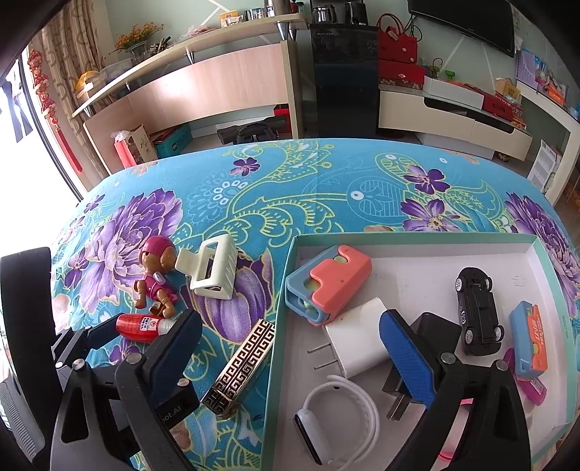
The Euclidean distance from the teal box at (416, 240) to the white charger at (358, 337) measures 4 in.
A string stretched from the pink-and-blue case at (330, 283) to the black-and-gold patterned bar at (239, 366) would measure 3 in.
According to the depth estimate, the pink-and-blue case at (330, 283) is 6 in from the camera.
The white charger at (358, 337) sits 5 in from the camera.
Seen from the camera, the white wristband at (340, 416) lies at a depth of 4 in.
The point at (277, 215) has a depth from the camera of 9 in.
